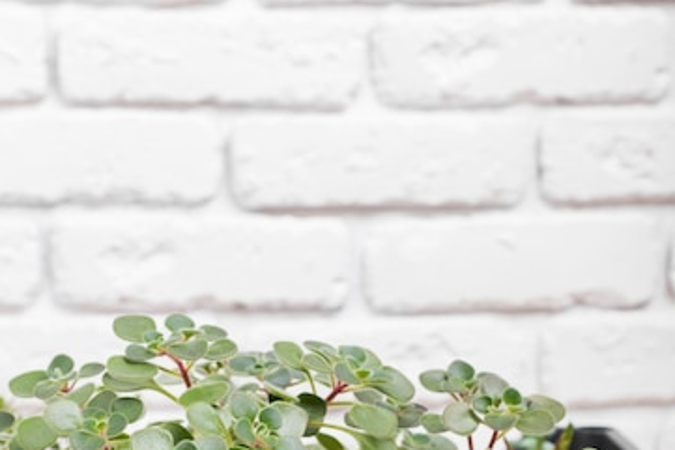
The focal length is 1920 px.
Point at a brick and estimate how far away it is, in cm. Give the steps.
Pixel: (208, 60)
Opposite edges: (58, 56), (361, 60)
Apparent span = sqrt((361 - 58)^2 + (60 - 56)^2) = 303 px
Actual span: about 20.4 cm
Distance = focal length * actual span / apparent span = 1920 * 20.4 / 303 = 129.3 cm
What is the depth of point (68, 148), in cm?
129.9
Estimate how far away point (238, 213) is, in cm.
132.1
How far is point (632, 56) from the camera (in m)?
1.305
